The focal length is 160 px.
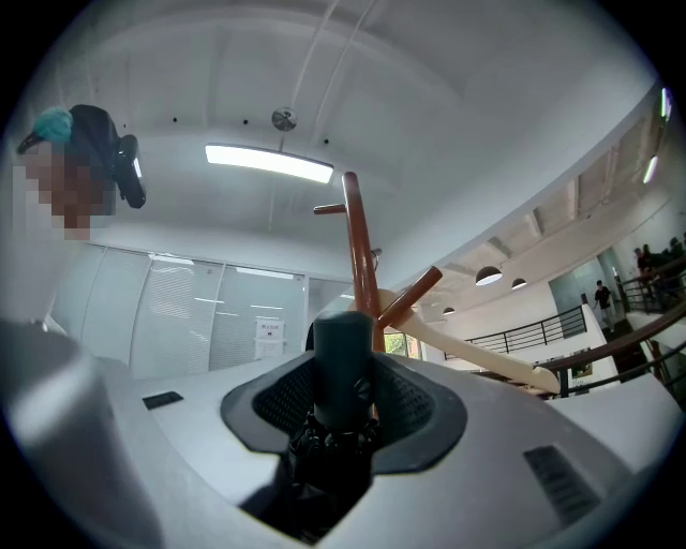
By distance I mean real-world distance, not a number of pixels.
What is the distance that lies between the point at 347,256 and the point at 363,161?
1465mm

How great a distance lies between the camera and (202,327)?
4.670 feet

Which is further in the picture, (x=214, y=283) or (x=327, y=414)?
(x=214, y=283)

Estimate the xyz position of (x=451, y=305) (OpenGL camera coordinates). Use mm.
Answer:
(4022, -1172, -5420)

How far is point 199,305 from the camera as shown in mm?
1509

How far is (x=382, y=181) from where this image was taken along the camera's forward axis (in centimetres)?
220.3

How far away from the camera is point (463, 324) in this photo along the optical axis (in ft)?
16.62

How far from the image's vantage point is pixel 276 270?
6.797 feet

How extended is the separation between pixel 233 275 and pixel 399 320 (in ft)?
7.26

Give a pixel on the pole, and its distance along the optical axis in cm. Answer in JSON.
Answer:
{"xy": [362, 257], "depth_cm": 22.1}

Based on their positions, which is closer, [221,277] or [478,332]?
[221,277]

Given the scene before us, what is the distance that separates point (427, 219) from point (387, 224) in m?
0.81

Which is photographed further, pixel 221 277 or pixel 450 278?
pixel 450 278

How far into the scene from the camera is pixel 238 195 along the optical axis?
6.599 ft

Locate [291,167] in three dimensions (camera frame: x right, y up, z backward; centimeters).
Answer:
(-49.3, 96.5, -127.0)

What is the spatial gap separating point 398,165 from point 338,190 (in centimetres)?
94.9

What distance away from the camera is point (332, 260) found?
251.6cm

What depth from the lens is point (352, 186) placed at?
286 millimetres
